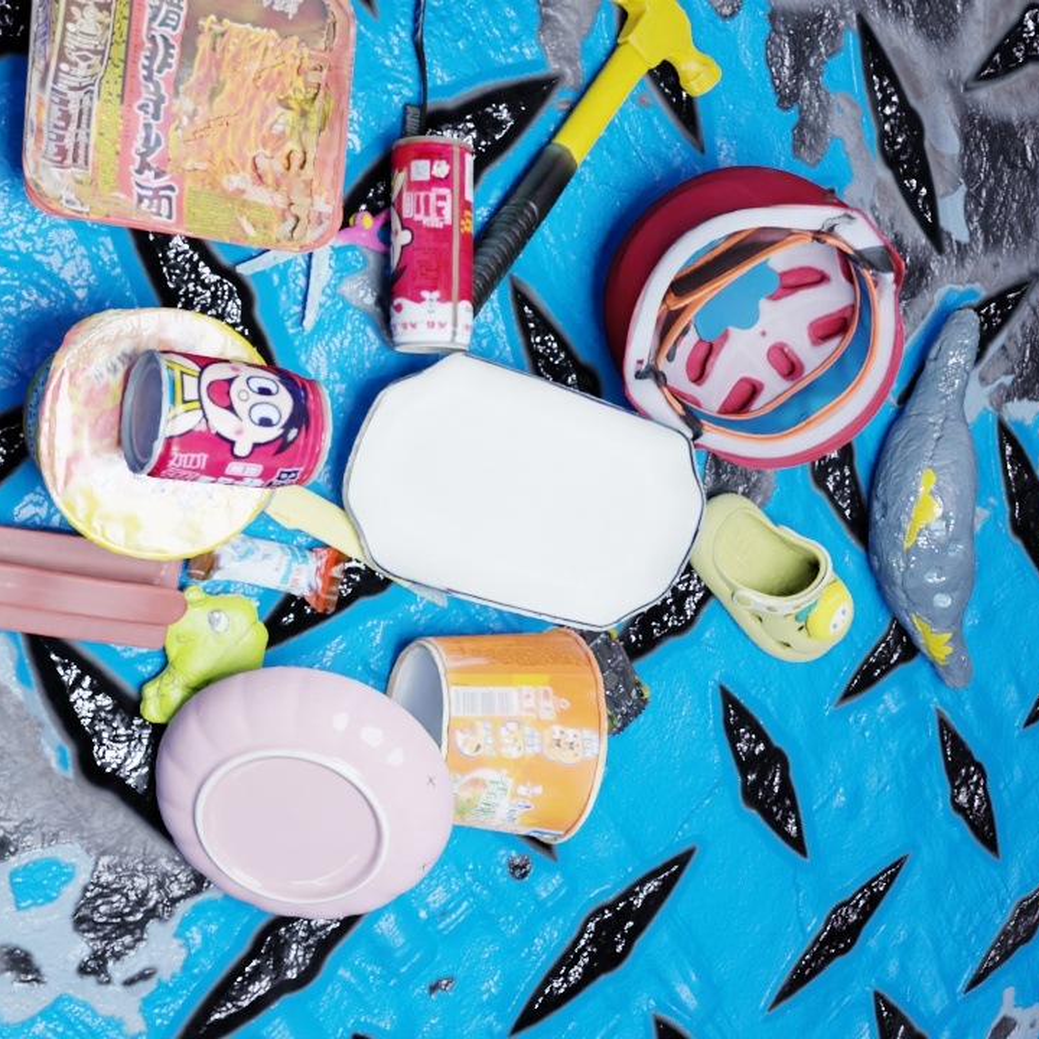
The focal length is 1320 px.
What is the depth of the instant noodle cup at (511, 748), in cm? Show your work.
Edges: (387, 695), (605, 695)
Physical span ≈ 15.0 cm
Apparent span = 605 − 387 = 218 px
Depth = focal length × physical span ÷ apparent span = 1320 × 15.0 ÷ 218 = 90.8 cm
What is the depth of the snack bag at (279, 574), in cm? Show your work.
Edges: (193, 558), (339, 596)
Physical span ≈ 9.8 cm
Apparent span = √((339 − 193)² + (596 − 558)²) = 151 px
Depth = focal length × physical span ÷ apparent span = 1320 × 9.8 ÷ 151 = 85.7 cm
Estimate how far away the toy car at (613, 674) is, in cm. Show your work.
Edges: (587, 630), (619, 733)
Physical span ≈ 8.3 cm
Apparent span = √((619 − 587)² + (733 − 630)²) = 108 px
Depth = focal length × physical span ÷ apparent span = 1320 × 8.3 ÷ 108 = 101.4 cm
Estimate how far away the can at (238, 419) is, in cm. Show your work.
Edges: (122, 409), (330, 435)
Physical span ≈ 11.1 cm
Apparent span = √((330 − 122)² + (435 − 409)²) = 210 px
Depth = focal length × physical span ÷ apparent span = 1320 × 11.1 ÷ 210 = 69.8 cm
